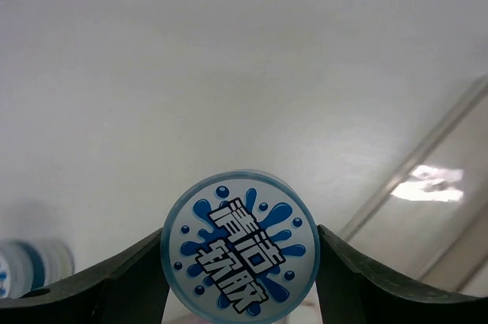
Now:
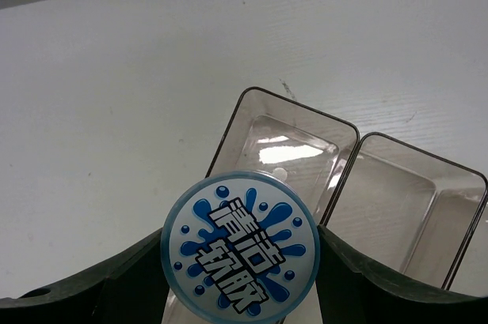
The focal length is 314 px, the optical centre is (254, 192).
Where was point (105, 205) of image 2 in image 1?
[322, 108]
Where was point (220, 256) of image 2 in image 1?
moved
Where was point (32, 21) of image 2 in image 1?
out of view
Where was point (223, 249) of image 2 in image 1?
moved
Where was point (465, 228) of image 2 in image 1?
out of view
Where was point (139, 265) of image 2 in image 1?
on the gripper
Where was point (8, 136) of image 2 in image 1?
[251, 26]
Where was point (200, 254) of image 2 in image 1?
moved
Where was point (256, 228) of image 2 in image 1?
moved
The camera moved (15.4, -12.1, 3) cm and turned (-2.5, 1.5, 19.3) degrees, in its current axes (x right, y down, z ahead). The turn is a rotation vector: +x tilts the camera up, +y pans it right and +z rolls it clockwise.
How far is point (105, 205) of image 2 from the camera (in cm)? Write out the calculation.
In image 1: (322, 108)
Lens distortion: small
Without the rotation = (322, 108) rotated by (2.5, -1.5, -19.3) degrees = (280, 77)
Shift in x = 280 - 105 = 175 px
Pixels from centre = 280 - 254 = 26 px
Depth = (focal length * move right - pixels from centre * move ahead) / shift = (314 * 15.4 - 26 * 3) / 175 = (4835.6 - 78) / 175 = 4757.6 / 175 = 27.2 cm
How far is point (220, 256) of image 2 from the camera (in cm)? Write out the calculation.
In image 1: it moved, so can't triangulate
Depth by eye ~ 12.1 cm
